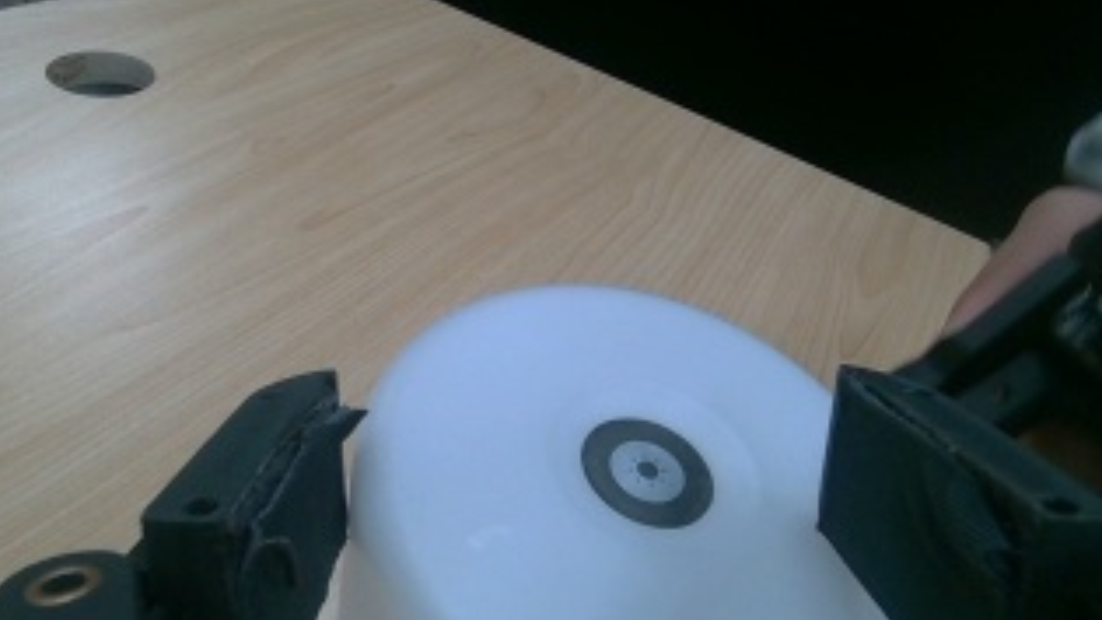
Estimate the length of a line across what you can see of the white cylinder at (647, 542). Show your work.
Physical span ≈ 5.8 cm
Opposite edges: (355, 542), (823, 542)
Span in pixels = 823 - 355 = 468 px
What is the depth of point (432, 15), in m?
0.519
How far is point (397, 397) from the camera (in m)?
0.100
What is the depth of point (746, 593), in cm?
8.8
